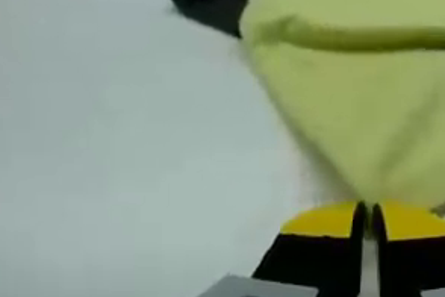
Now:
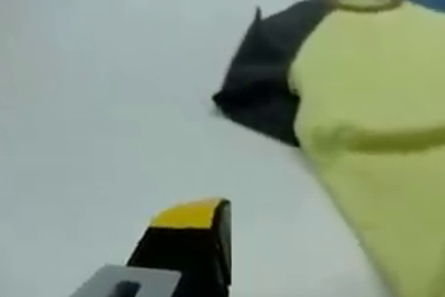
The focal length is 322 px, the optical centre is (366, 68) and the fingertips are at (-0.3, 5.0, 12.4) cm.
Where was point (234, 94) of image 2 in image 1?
out of view
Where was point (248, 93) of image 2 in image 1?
out of view
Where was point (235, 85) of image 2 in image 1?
out of view
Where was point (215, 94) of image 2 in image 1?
out of view
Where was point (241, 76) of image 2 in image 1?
out of view
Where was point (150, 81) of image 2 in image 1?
out of view
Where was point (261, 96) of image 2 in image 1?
out of view
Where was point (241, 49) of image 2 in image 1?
out of view
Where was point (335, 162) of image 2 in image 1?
[275, 53]
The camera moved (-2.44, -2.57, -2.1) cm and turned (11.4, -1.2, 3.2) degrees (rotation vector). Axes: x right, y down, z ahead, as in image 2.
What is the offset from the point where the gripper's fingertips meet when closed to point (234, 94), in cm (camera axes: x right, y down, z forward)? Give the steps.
Same point in image 1: out of view, so can't triangulate
Estimated depth ~ 25.9 cm
Right of the camera ~ -11.3 cm
Down from the camera ~ 2.3 cm
From the fingertips = (right, down, depth) - fingertips = (-11.3, 2.3, 25.9) - (-0.3, 5.0, 12.4) = (-11.0, -2.7, 13.5) cm
Between the fingers? no
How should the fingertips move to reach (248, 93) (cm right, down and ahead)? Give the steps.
Same point in image 1: out of view, so can't triangulate
Estimated depth ~ 26.5 cm
Right of the camera ~ -10.2 cm
Down from the camera ~ 2.2 cm
From the fingertips = (right, down, depth) - fingertips = (-10.2, 2.2, 26.5) - (-0.3, 5.0, 12.4) = (-9.9, -2.8, 14.1) cm
Between the fingers? no
